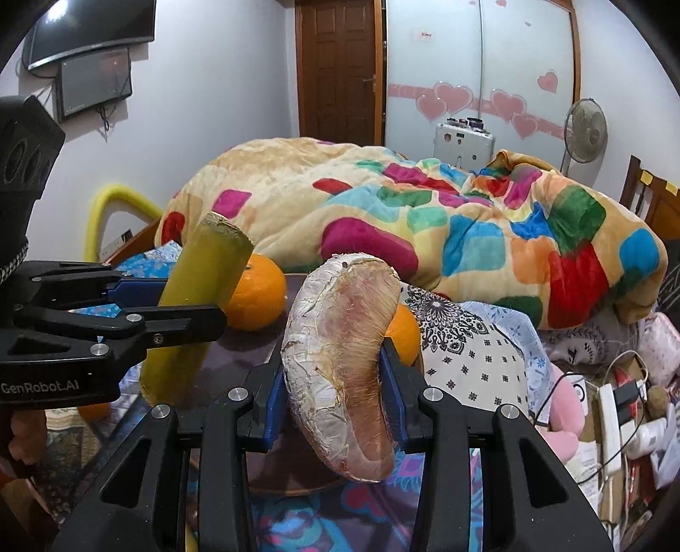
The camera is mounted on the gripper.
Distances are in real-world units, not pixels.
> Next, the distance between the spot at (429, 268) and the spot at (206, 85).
180 cm
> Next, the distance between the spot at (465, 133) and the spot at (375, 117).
70 cm
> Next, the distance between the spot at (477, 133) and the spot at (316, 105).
172 cm
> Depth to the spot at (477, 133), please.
Close to 118 cm.
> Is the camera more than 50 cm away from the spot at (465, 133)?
yes
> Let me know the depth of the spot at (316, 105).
Estimated at 223 cm.
